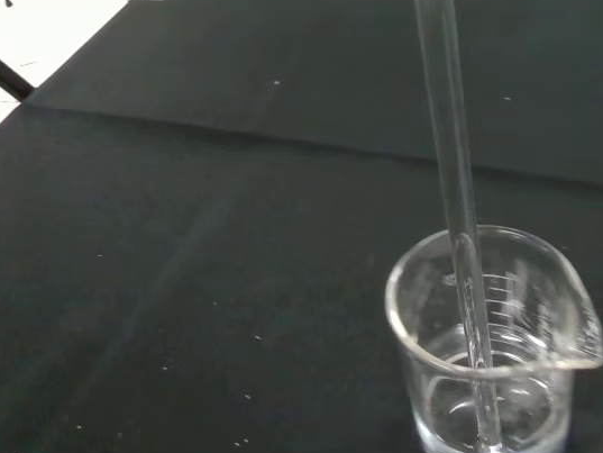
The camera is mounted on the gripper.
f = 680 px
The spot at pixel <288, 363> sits fourteen inches from the camera.
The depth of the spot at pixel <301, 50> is twenty-two inches.
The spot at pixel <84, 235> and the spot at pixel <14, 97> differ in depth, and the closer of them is the spot at pixel <84, 235>.
